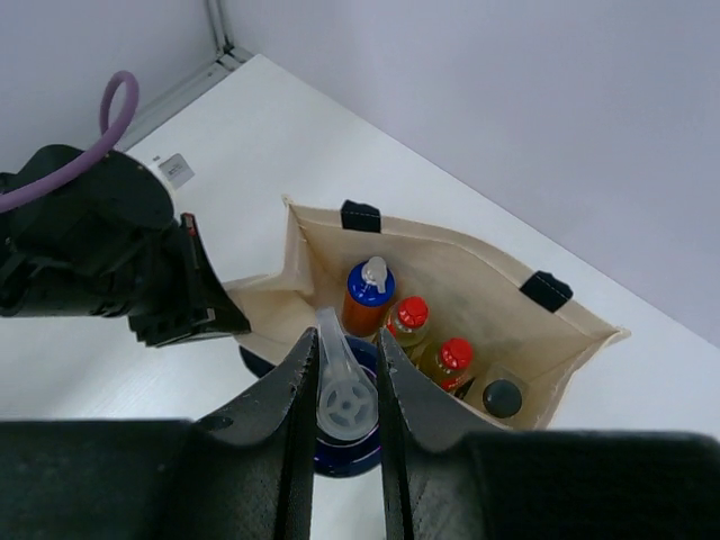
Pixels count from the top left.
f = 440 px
Camera-to-surface at (343, 413) range? Use meters. A rough figure will do. Reply in plain English.
Its depth is about 0.14 meters.
I'm wondering how far the orange bottle located at (345, 408) is from the dark-capped bottle located at (503, 396). Use meters. A rough figure will do. Reply in plain English.
Roughly 0.33 meters in a straight line.
Please tell me the depth of the surface at (606, 205) as seen from the camera. Use meters. A rough figure will do. Reply in plain English.
0.60 meters, roughly.
